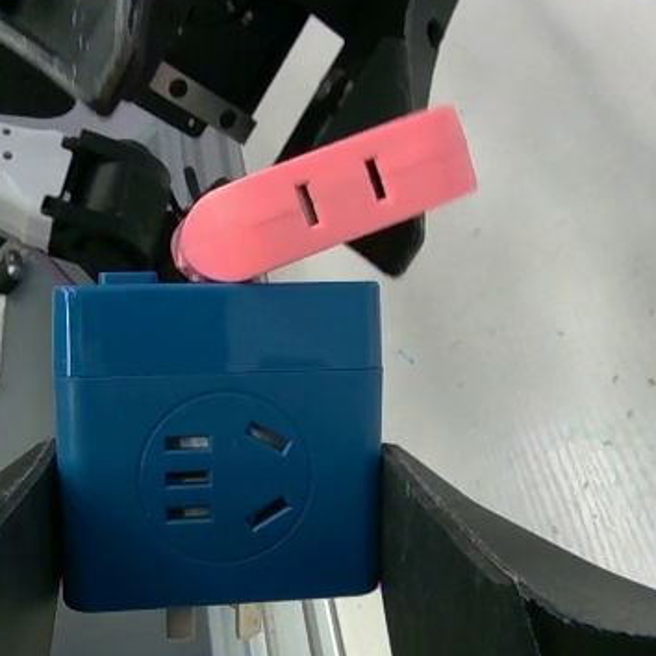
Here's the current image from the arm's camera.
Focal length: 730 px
Picture this frame reflected across its horizontal center line. On which side of the pink plug at (373, 180), right or left, does the dark blue socket cube at (221, 403) land? left
Starting a slow upward pan at the bottom of the picture, which would a viewer see before the other: the dark blue socket cube at (221, 403) or the pink plug at (373, 180)? the dark blue socket cube
If y coordinates were measured upward from the bottom edge of the photo, which of the pink plug at (373, 180) or the dark blue socket cube at (221, 403) would have the larger y? the pink plug
If the arm swaps the places of the pink plug at (373, 180) and the dark blue socket cube at (221, 403), which way does the dark blue socket cube at (221, 403) travel in the image, right or left? right
